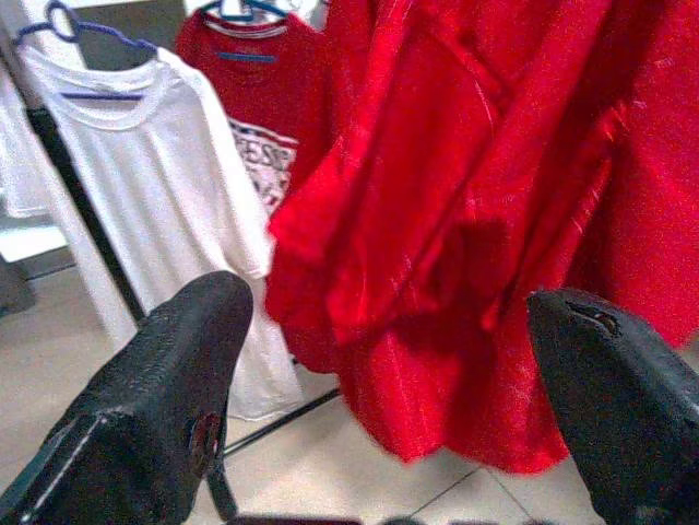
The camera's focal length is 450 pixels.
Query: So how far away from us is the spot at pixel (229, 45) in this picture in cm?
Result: around 61.9 centimeters
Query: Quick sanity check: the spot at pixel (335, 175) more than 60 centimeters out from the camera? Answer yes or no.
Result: no
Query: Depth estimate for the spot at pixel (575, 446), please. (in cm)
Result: around 8.3 centimeters
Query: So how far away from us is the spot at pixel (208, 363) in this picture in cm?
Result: around 7.4 centimeters
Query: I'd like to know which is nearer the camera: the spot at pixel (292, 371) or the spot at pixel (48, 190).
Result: the spot at pixel (48, 190)
